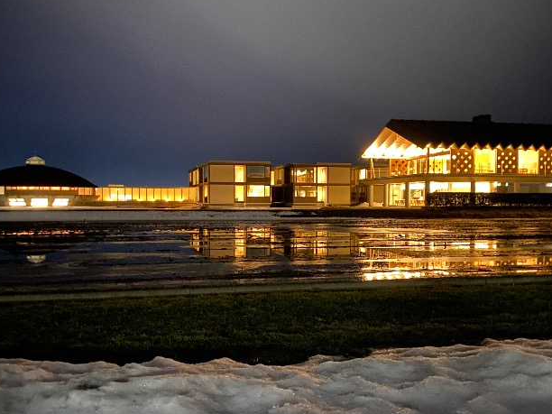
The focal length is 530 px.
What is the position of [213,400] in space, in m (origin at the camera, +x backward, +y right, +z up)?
(-4.08, -0.48, -1.48)

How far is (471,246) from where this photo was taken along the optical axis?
15269mm

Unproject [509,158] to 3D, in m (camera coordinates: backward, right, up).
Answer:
(-46.98, 21.05, 4.40)

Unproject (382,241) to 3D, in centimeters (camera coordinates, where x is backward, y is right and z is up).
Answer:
(-1688, 344, -110)

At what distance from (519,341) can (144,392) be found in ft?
12.9

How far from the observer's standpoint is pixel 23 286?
8985 millimetres

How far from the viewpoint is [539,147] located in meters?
47.1

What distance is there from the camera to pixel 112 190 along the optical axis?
74.0 metres

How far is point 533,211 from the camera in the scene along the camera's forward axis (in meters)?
35.3

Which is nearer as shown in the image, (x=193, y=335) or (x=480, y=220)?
(x=193, y=335)

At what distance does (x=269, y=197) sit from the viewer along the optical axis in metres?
65.7

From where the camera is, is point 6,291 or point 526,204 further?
point 526,204

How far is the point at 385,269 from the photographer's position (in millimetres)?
10747

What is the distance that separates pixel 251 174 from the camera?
213 feet

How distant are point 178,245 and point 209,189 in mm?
48563

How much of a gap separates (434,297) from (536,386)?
341 cm

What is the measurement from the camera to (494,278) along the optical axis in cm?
877

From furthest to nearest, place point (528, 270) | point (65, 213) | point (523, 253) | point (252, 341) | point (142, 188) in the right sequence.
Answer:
1. point (142, 188)
2. point (65, 213)
3. point (523, 253)
4. point (528, 270)
5. point (252, 341)

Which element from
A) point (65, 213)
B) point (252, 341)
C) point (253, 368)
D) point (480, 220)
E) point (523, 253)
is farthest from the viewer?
point (65, 213)

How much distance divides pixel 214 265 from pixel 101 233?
34.2 feet

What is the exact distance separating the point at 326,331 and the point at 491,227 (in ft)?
66.6

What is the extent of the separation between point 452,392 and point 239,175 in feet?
200

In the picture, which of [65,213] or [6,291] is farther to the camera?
[65,213]
